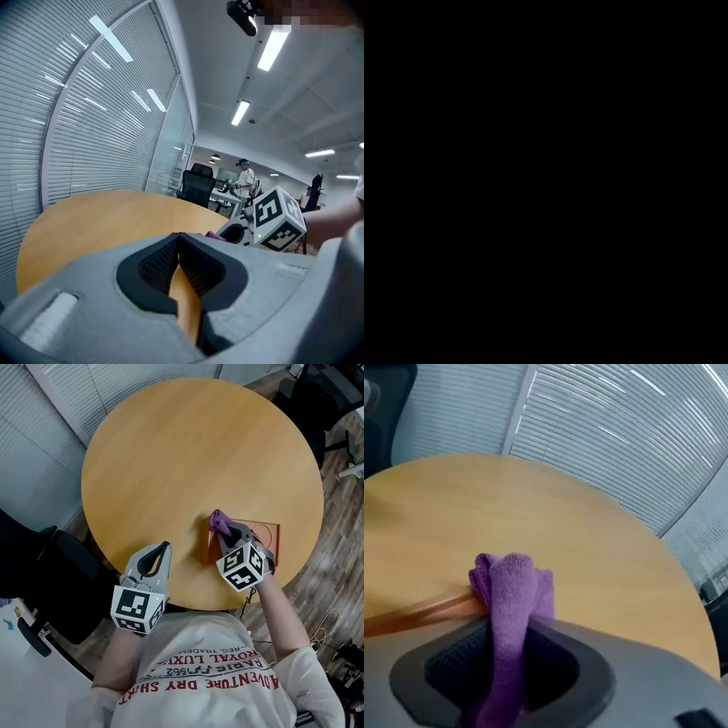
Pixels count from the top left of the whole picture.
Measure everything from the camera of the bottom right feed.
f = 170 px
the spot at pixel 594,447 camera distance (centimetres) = 70.6
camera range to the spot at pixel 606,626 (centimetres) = 26.0
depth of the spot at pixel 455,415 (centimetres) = 55.1
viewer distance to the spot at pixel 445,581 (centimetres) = 18.7
